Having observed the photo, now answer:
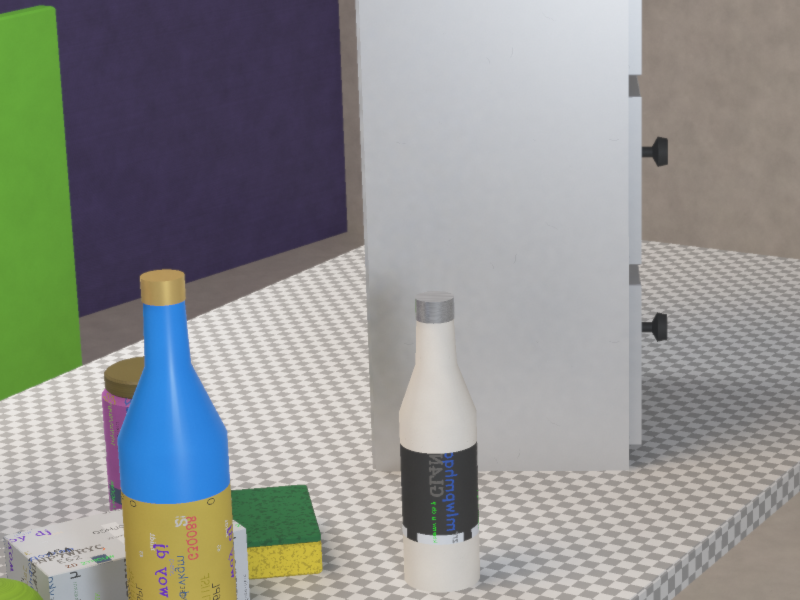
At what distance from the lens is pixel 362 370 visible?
7.312 feet

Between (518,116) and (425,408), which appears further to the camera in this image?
(518,116)

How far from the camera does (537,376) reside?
1.913 m

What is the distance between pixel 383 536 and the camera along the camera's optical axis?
5.922ft

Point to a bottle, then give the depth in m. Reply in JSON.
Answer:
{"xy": [438, 458], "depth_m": 1.662}

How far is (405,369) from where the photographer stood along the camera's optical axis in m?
1.920

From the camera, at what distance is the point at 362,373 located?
221.9 cm

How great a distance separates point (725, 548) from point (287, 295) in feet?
2.695

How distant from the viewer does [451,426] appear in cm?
165.6

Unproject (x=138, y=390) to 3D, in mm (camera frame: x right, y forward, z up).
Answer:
(-179, 1490, -62)

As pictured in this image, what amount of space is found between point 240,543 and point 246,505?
4.74 inches

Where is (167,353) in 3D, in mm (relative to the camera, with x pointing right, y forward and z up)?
(-158, 1476, -36)

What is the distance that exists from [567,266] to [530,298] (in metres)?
0.043

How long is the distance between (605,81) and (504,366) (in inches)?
10.53

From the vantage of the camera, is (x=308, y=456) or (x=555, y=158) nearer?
(x=555, y=158)

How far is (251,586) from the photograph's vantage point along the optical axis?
1715 mm

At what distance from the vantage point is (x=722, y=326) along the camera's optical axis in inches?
91.92

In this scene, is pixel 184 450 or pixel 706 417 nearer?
pixel 184 450
